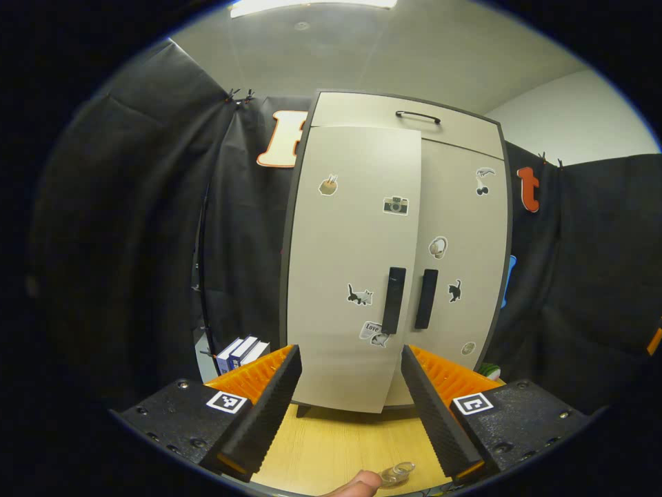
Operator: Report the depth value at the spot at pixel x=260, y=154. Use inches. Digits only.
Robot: 29.9
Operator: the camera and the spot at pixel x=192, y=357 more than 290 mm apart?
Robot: yes
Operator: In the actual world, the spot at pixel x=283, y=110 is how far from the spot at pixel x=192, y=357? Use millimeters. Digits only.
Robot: 1234
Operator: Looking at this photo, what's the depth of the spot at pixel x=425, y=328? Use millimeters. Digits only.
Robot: 407
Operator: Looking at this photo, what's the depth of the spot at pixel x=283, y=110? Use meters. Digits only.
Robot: 0.749
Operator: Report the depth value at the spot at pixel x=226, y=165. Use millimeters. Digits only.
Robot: 761
